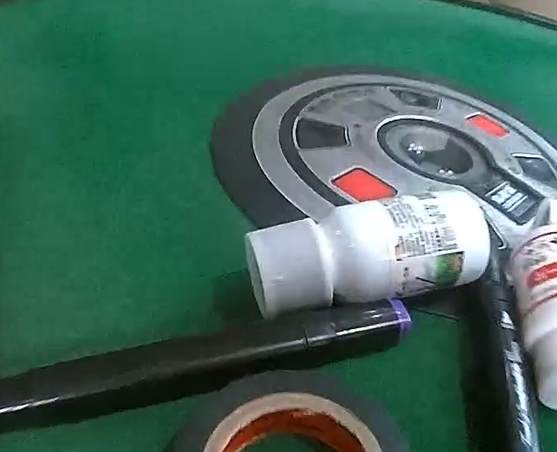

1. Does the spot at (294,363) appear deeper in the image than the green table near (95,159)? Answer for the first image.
no
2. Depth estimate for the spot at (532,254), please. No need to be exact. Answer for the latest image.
16 cm
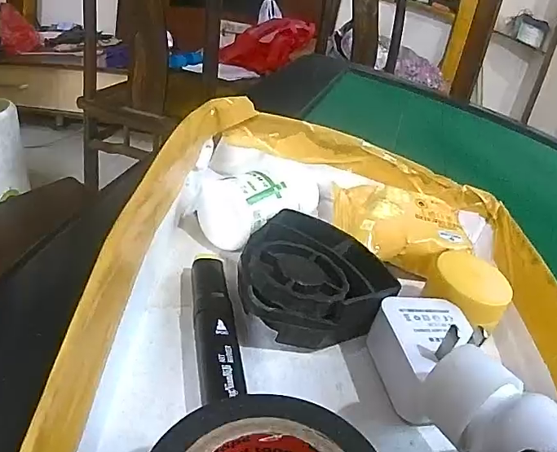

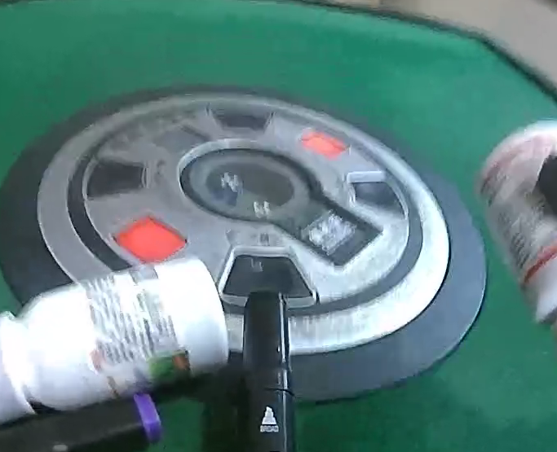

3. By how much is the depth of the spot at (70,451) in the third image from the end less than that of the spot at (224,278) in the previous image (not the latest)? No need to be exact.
7 cm
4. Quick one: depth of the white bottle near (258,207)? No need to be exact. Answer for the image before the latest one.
22 cm
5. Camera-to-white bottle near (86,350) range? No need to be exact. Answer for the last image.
12 cm
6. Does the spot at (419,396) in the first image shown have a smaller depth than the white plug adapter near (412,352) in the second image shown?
yes
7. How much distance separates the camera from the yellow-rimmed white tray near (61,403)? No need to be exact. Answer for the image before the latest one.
11 cm
